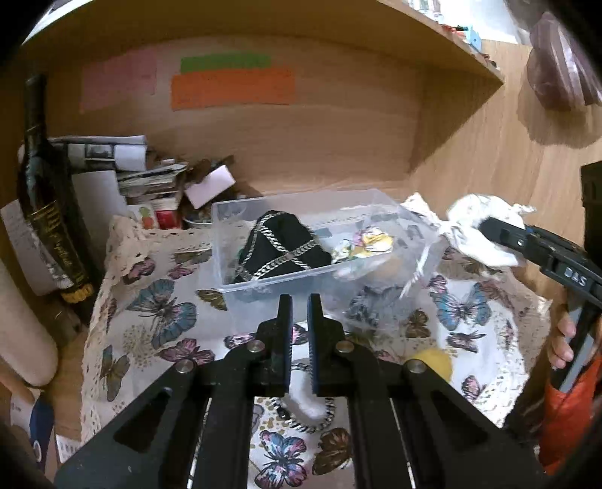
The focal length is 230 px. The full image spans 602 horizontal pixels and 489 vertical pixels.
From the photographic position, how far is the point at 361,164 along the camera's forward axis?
45.8cm

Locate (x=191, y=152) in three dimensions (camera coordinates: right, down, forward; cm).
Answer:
(-18.0, -15.4, 33.0)

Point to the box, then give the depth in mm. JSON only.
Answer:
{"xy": [263, 201], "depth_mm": 315}

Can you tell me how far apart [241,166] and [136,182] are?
19.4 centimetres

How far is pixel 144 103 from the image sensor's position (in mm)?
250

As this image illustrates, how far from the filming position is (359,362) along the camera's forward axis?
68 mm

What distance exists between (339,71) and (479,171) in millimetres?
322

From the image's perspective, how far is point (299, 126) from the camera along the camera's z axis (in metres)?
0.372

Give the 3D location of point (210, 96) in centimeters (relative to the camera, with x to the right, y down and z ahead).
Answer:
(-14.2, -23.5, 29.0)

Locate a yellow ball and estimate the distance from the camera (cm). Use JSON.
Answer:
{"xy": [436, 363], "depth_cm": 14.7}

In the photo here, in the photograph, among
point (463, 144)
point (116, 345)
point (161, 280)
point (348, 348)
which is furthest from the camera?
point (463, 144)

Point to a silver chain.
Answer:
(307, 412)

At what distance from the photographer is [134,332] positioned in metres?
0.183

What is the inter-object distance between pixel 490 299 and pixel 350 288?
210mm

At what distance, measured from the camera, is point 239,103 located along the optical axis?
313 millimetres

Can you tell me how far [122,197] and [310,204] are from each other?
0.266 meters

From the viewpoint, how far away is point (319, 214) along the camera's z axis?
14.36 inches

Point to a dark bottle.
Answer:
[41,180]

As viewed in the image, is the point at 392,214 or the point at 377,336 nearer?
the point at 377,336

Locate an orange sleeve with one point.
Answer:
[569,417]

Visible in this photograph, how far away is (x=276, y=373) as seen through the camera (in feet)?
0.223

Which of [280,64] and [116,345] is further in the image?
[280,64]
